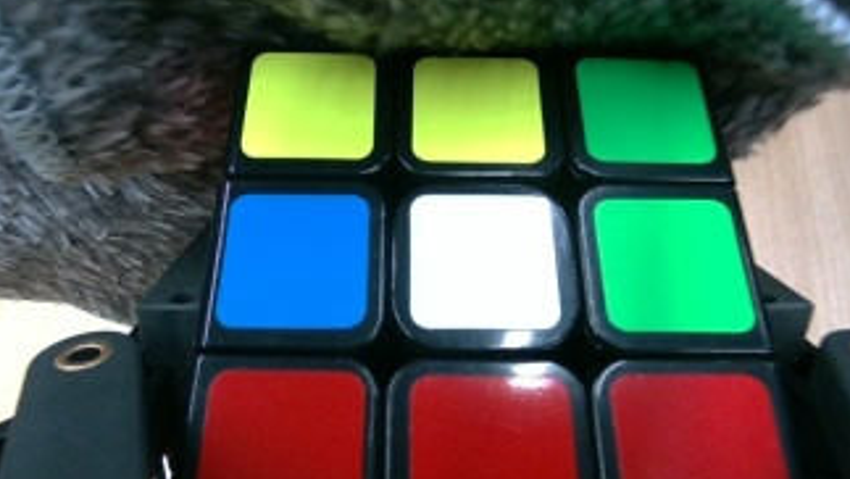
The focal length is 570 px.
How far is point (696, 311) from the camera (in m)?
0.070
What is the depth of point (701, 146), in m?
0.076
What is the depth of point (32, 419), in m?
0.061
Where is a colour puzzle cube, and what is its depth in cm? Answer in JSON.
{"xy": [488, 398], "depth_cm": 6.7}
